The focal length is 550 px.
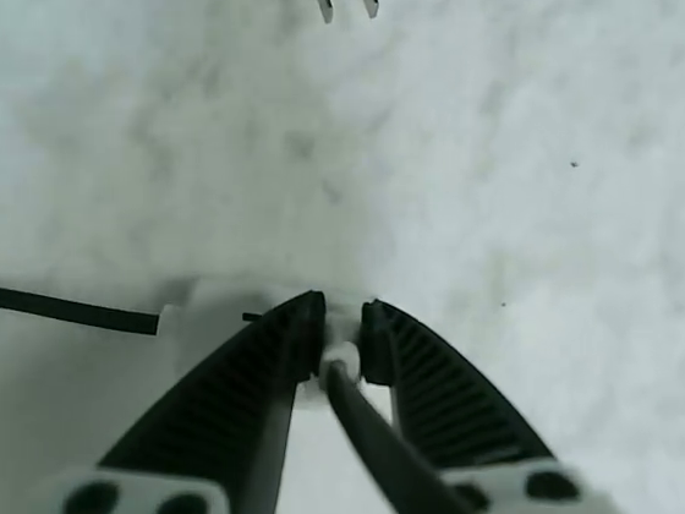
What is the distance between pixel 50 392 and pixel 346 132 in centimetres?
10.1

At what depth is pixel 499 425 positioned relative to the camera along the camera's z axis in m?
0.092

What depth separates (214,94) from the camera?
13.8 cm

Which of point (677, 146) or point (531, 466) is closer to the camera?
point (531, 466)

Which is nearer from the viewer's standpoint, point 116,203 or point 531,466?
point 531,466

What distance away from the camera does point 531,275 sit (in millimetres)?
140

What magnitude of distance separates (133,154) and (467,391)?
0.321 ft

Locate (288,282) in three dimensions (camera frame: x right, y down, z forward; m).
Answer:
(-0.014, 0.006, 0.142)

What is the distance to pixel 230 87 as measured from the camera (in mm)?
137

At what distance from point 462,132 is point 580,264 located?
0.146 ft

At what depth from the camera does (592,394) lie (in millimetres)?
143

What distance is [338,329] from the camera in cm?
12.9

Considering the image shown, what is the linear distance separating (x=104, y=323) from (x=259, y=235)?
46 mm

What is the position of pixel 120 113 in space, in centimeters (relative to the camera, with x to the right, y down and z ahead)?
(-5.5, -3.6, 13.9)

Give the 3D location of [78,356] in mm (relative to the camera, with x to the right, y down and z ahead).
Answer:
(-68, 26, 146)

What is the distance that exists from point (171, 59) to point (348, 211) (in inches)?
2.27

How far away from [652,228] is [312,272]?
0.280ft

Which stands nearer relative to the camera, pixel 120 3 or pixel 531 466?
pixel 531 466

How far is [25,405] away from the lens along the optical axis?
148mm

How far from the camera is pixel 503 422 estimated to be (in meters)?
0.093

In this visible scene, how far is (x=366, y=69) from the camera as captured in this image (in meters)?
0.135
